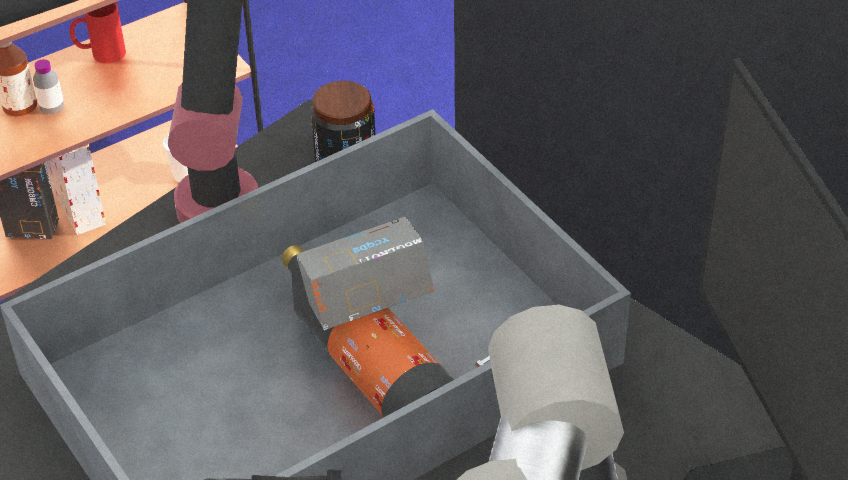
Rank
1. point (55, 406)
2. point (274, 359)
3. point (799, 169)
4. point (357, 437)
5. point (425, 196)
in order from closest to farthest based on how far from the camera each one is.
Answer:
point (799, 169) < point (357, 437) < point (55, 406) < point (274, 359) < point (425, 196)

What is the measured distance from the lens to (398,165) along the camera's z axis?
2.10m

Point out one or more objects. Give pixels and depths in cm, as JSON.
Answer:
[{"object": "jar", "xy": [340, 117], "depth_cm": 210.0}]

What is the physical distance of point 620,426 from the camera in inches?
56.56

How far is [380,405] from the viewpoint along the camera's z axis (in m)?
1.83

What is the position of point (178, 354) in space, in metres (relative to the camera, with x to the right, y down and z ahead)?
(-0.295, 0.138, 1.955)

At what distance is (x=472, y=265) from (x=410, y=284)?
203 millimetres

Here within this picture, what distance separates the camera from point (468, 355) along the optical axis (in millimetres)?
1945

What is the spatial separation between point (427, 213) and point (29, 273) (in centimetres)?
142.0

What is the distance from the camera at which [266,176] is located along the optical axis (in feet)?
7.16

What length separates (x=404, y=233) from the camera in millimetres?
1864

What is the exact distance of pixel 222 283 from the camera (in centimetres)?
203.8

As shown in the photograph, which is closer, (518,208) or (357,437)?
(357,437)

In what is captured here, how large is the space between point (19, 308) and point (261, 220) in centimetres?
31.9

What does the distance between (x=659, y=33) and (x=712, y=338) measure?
52.3cm

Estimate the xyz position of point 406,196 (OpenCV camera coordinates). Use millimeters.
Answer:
(-23, -57, 2146)

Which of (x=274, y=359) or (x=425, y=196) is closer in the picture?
(x=274, y=359)

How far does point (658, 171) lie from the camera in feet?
7.70
